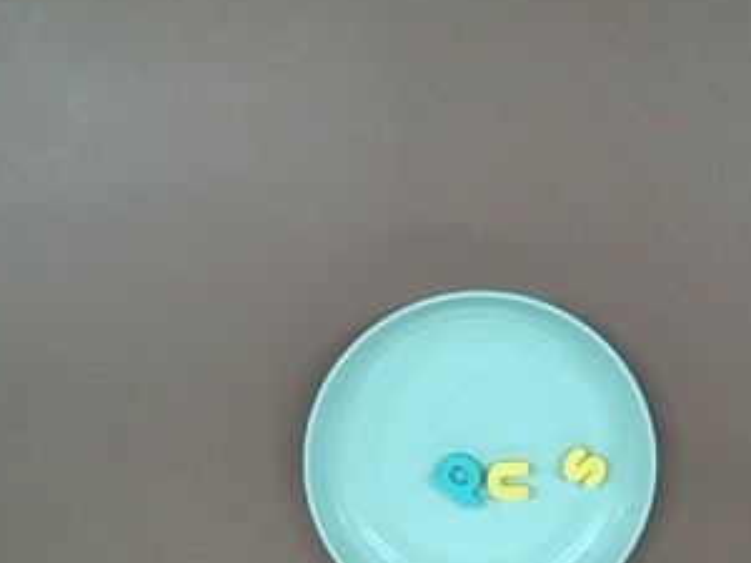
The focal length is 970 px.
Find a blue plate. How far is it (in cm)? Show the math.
Location: (469, 509)
Opposite edges: (304, 462), (654, 462)
Size in the image = 654 - 304 = 350 px
Real size ≈ 19.8 cm
Depth = focal length × real size / size in the image = 970 × 19.8 / 350 = 54.9 cm
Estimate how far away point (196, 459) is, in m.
0.571
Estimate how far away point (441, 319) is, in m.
0.542
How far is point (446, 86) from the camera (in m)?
0.531
